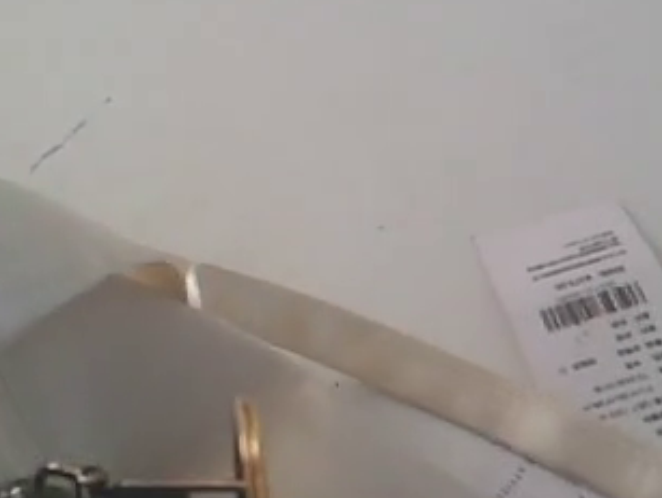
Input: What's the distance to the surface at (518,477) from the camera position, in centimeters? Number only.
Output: 31
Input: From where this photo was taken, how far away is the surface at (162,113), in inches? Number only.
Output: 16
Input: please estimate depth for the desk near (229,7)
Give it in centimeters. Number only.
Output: 44
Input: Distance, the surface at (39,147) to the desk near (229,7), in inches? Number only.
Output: 4
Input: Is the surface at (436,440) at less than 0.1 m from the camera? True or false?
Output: false
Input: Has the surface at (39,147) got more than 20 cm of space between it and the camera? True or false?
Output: true
